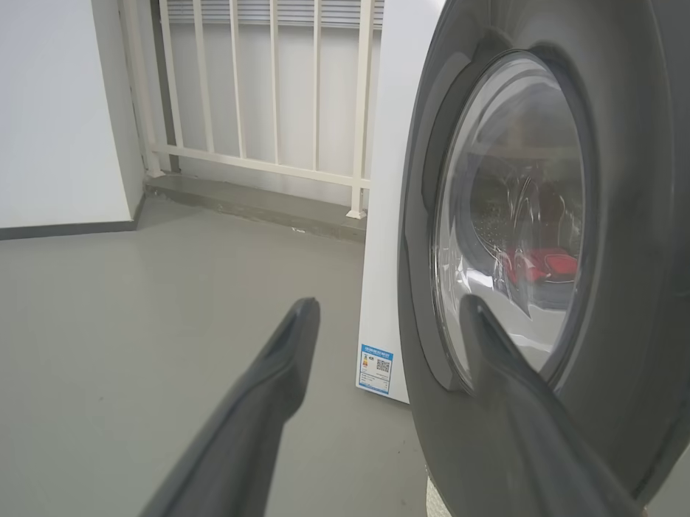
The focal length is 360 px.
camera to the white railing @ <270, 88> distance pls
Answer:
I'd estimate 160.9 centimeters.
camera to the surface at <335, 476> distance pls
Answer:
I'd estimate 60.7 centimeters.
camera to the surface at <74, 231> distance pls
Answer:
I'd estimate 154.4 centimeters.
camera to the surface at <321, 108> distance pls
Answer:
I'd estimate 155.8 centimeters.
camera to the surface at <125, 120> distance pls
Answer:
I'd estimate 164.7 centimeters.
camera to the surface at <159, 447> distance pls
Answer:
I'd estimate 66.1 centimeters.
